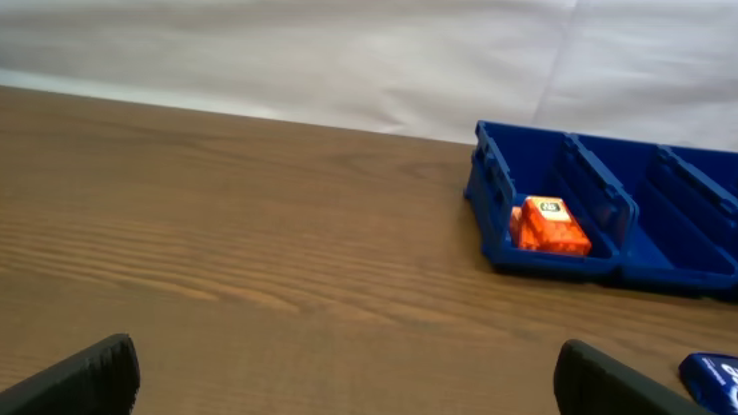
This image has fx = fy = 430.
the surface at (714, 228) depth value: 15.5 inches.
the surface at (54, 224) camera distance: 14.1 inches.
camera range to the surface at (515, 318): 13.6 inches.
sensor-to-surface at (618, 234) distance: 14.4 inches.
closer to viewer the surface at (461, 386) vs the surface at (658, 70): The surface at (461, 386).
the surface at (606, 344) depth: 13.2 inches.
